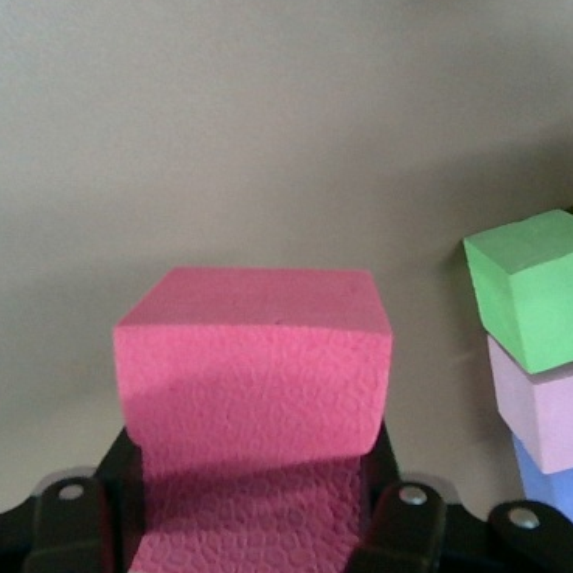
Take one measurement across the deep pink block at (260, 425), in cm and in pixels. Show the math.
Physical size ≈ 5.6 cm
Endpoints: (127, 422), (378, 428)
Apparent size = √((378 - 127)² + (428 - 422)²) = 251 px
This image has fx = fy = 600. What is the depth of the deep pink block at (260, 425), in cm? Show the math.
Distance from the camera = focal length × physical size / apparent size = 600 × 5.6 / 251 = 13.4 cm
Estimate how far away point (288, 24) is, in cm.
30.9
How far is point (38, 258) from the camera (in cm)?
33.6
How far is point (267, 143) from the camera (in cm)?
32.6
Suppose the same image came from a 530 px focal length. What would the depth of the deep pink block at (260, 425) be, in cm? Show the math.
Distance from the camera = focal length × physical size / apparent size = 530 × 5.6 / 251 = 11.8 cm
